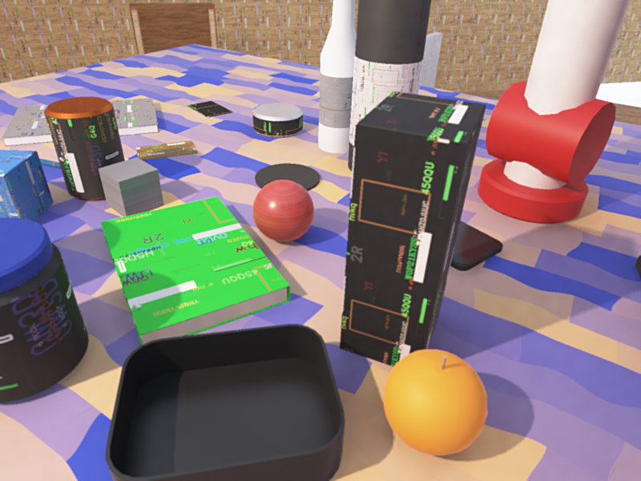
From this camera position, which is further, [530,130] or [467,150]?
[530,130]

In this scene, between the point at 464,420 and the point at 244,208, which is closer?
the point at 464,420

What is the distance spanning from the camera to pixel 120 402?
0.30 m

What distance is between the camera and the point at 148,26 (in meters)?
2.40

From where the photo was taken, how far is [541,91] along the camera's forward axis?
517 mm

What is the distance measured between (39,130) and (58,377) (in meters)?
0.54

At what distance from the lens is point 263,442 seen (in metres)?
0.31

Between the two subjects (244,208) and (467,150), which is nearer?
(467,150)

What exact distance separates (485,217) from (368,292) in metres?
0.29

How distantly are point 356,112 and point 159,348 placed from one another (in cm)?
41.2

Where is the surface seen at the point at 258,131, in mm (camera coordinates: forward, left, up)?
(778, 104, 181)

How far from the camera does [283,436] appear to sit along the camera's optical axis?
313 millimetres

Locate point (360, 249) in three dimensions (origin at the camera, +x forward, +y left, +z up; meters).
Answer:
(0.325, -0.028, -0.006)

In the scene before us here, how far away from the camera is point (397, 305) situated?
33.7 centimetres

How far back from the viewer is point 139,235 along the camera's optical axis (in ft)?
1.59

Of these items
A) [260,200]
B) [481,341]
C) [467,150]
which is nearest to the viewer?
[467,150]

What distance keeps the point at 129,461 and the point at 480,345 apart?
0.28 meters

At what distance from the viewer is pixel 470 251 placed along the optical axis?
495 mm

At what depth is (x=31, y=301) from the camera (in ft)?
0.99

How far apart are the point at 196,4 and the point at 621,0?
238.0 centimetres

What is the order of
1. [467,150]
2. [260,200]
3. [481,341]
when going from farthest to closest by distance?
[260,200] → [481,341] → [467,150]

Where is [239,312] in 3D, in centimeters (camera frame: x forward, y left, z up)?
(40.9, 7.1, -6.3)

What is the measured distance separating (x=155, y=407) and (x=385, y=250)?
0.642 feet
